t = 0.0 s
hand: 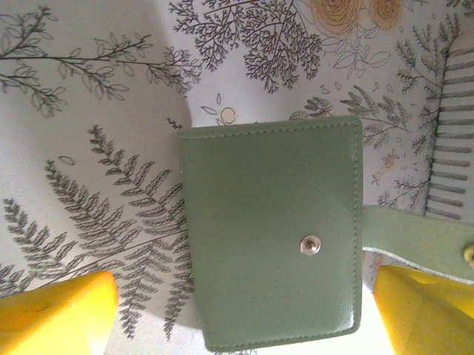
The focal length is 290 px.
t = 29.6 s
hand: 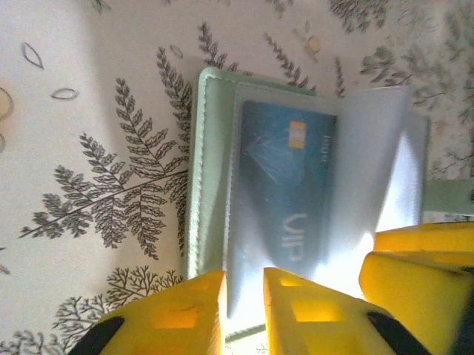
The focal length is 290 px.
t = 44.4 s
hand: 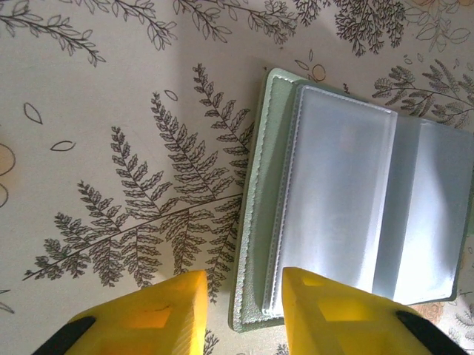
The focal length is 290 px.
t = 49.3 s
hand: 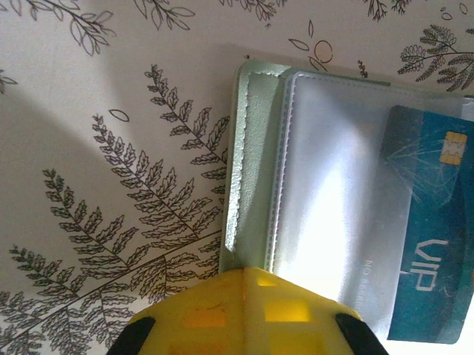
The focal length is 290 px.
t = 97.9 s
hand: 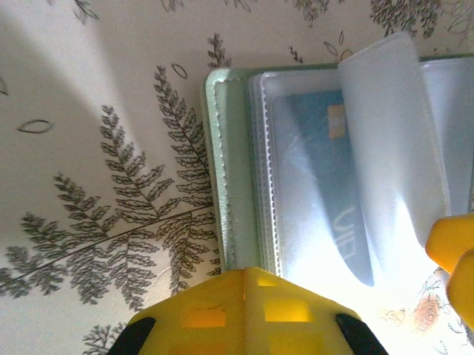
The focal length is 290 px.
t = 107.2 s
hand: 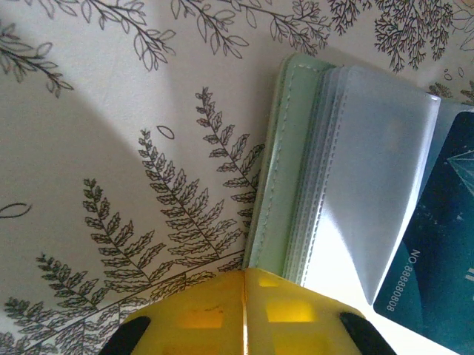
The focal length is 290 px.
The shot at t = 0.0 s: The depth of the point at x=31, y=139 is 10 cm.
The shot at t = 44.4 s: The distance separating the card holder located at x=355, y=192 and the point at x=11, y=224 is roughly 13 cm.
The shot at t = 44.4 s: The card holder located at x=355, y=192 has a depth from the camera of 13 cm.
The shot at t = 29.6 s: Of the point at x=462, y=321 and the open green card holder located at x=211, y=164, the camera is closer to the point at x=462, y=321.
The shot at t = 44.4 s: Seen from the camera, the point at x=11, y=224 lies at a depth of 9 cm.
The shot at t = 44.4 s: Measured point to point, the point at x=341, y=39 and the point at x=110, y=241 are 13 cm apart.
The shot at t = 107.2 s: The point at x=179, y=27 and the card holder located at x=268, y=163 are 4 cm apart.
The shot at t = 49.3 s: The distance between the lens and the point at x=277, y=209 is 9 cm.
